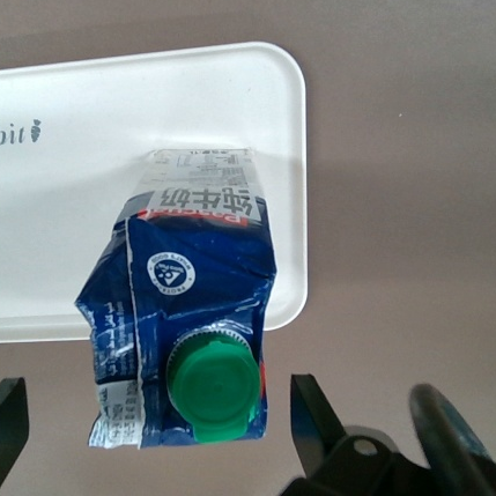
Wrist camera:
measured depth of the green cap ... 14.2 cm
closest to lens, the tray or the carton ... the carton
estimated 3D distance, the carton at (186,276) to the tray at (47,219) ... 22.6 cm
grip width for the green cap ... 3.0 cm
